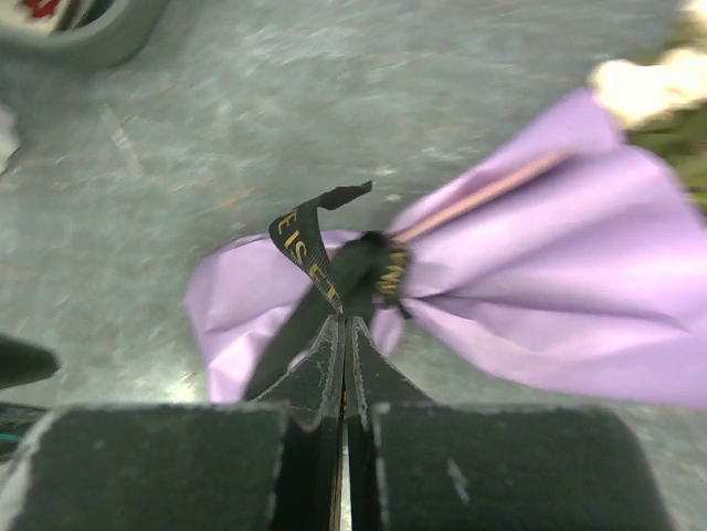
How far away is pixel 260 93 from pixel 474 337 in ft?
0.866

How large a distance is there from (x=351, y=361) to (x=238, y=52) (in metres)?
0.351

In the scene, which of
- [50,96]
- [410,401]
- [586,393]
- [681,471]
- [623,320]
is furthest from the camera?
[50,96]

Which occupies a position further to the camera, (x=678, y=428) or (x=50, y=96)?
(x=50, y=96)

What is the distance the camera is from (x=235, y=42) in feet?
1.212

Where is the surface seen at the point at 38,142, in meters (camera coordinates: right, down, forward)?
(-0.261, -0.104, 0.356)

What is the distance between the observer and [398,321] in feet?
0.970

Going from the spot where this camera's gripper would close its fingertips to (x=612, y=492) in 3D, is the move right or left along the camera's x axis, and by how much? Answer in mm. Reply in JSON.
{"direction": "right", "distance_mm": 20}

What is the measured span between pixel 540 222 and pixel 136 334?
0.303m

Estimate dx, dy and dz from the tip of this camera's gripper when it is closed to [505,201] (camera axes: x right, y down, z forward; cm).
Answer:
(9.2, -5.9, 10.2)

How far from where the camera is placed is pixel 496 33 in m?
0.375

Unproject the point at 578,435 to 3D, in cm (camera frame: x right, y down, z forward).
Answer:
(1.7, 1.3, 3.2)

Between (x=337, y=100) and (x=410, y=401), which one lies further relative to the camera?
(x=337, y=100)

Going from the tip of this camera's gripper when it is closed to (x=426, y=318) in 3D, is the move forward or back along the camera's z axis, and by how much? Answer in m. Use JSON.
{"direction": "forward", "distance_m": 0.125}

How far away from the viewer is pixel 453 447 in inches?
1.26

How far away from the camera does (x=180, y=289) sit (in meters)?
0.344

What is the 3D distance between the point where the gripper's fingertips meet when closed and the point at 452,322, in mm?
134

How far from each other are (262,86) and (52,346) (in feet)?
0.886

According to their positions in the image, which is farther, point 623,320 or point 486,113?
point 486,113

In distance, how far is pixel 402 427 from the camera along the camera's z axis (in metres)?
0.033

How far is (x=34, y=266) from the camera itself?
13.54 inches

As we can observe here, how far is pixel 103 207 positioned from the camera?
0.351 metres

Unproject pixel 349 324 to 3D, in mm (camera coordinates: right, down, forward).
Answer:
(-1, 18, 131)

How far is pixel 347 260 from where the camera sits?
25.2 centimetres

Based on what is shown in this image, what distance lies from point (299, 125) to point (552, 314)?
244 mm

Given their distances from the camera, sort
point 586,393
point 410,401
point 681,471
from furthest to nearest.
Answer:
point 681,471 → point 586,393 → point 410,401

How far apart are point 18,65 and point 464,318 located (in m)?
0.418
